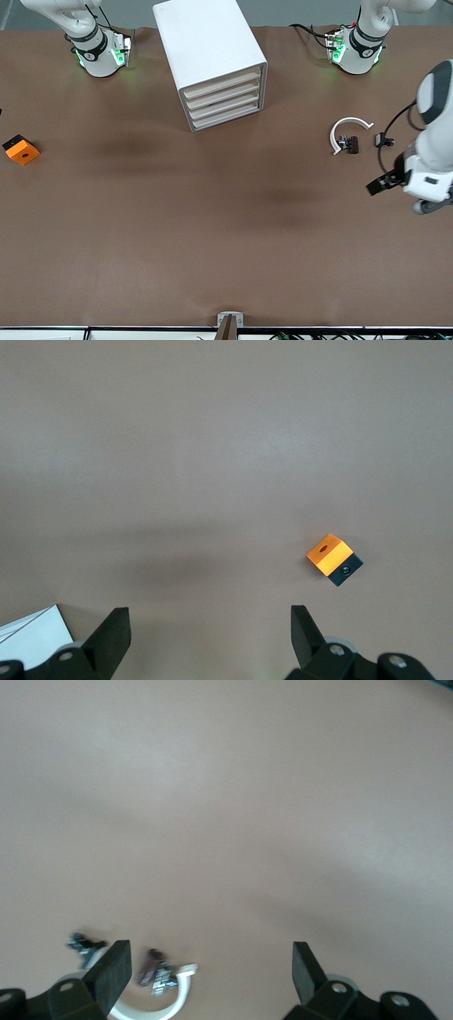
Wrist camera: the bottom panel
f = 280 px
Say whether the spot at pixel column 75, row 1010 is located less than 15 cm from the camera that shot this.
Yes
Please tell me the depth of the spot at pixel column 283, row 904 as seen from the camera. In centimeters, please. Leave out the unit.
47.2
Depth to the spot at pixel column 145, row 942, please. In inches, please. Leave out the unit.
19.5
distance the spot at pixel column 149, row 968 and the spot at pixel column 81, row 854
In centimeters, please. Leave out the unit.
23.3
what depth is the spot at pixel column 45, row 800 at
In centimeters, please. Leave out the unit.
46.3
